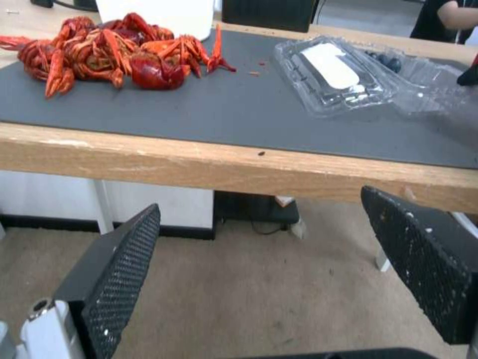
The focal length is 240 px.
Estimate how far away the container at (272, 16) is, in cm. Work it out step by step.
Actual span ≈ 23.0 cm
Edges: (222, 16), (312, 16)
Apparent span = 312 - 222 = 90 px
Depth = focal length × actual span / apparent span = 240 × 23.0 / 90 = 61.3 cm
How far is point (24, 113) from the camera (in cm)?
20.1
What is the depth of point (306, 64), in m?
0.33
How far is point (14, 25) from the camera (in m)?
0.38
